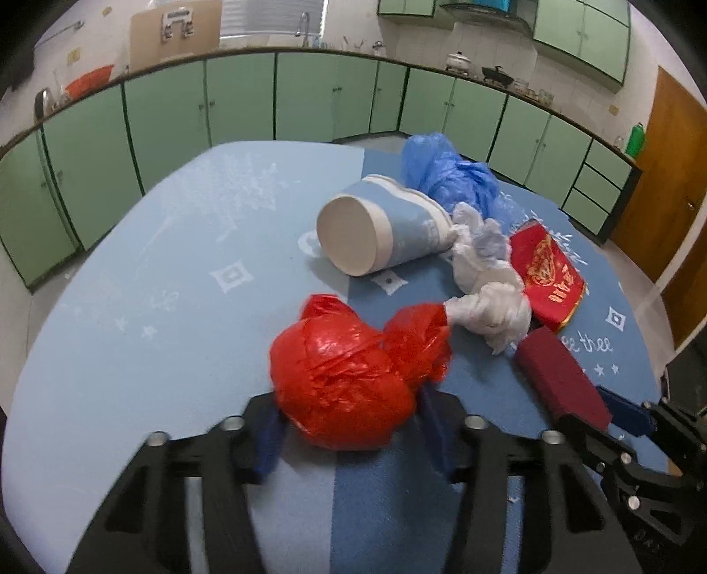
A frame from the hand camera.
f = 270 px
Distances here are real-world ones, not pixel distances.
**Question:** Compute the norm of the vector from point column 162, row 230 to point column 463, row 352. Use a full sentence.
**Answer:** Point column 162, row 230 and point column 463, row 352 sit about 25.3 cm from each other.

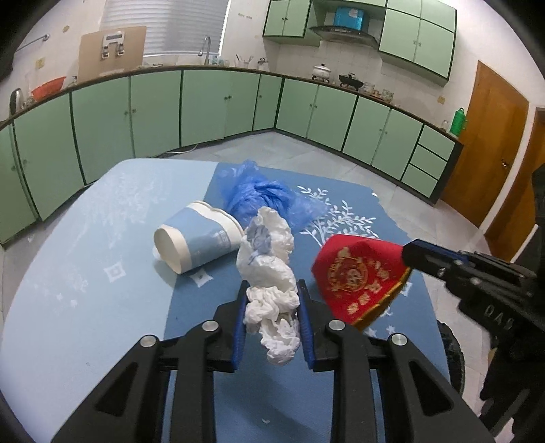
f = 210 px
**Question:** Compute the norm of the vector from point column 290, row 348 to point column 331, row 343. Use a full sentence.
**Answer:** Point column 290, row 348 and point column 331, row 343 sit about 2.2 cm from each other.

